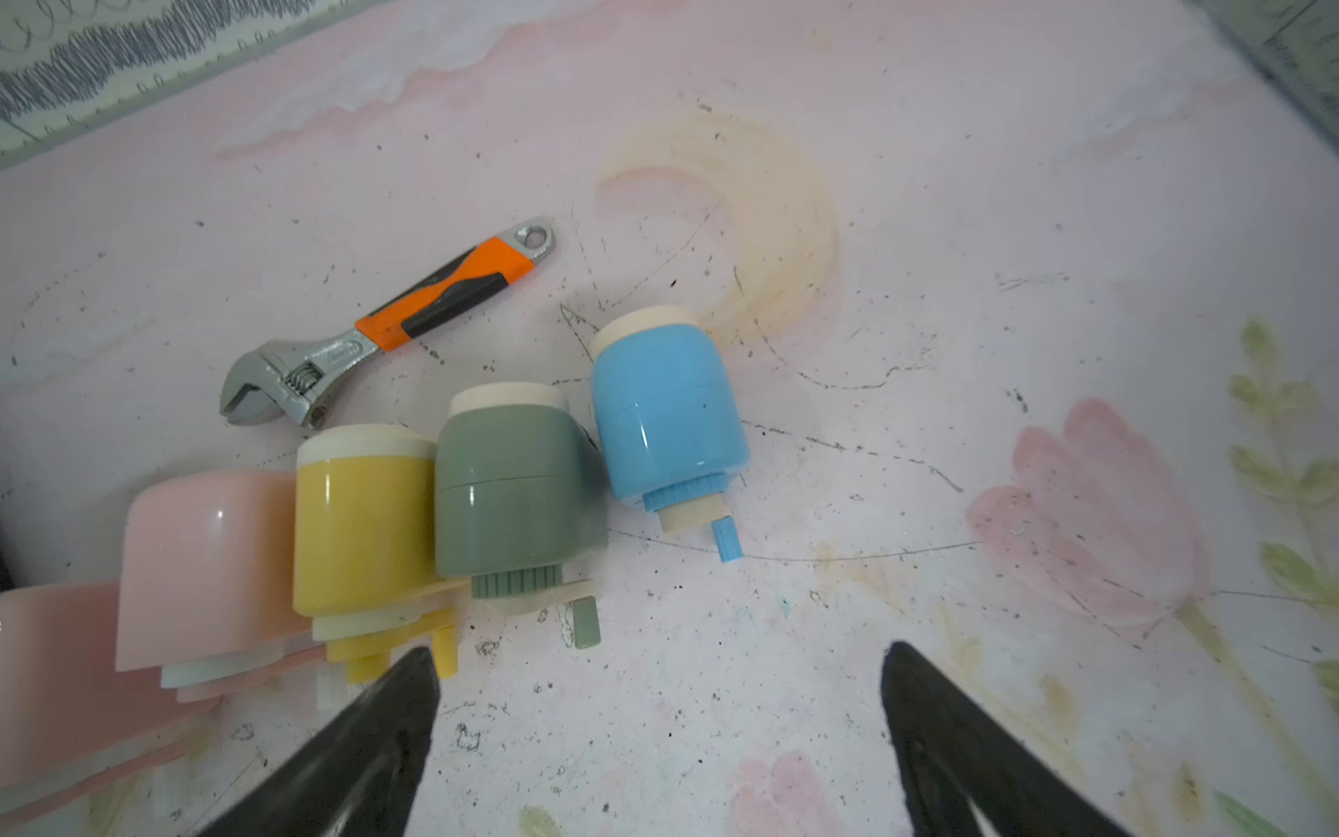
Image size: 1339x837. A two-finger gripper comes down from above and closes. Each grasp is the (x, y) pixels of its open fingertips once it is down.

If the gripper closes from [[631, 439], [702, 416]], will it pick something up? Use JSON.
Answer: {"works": false, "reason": "too_narrow"}

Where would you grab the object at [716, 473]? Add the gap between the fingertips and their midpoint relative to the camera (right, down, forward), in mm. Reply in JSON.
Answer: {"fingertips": [[581, 453], [752, 402]], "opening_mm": 75, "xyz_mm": [3, 9, 200]}

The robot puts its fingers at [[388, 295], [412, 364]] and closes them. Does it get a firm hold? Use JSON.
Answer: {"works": true}

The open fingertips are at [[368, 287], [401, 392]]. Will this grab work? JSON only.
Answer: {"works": true}

